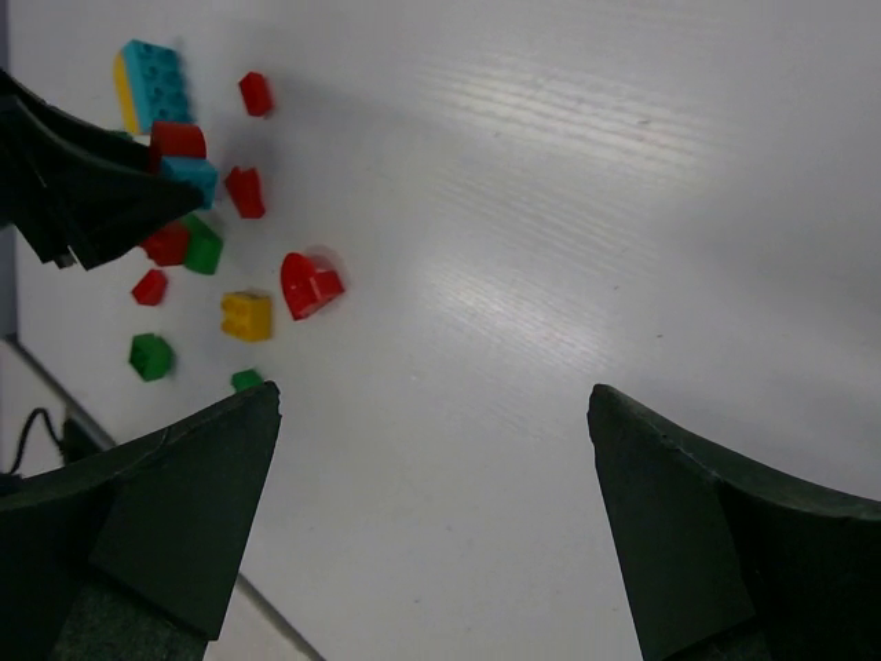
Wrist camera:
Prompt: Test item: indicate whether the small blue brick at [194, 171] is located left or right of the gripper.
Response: Left

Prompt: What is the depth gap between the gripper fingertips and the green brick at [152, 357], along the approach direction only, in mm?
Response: 203 millimeters

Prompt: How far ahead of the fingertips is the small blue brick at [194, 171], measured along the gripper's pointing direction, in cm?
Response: 22.9 centimeters

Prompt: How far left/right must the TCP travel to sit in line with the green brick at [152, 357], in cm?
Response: Left: 26.3 centimeters

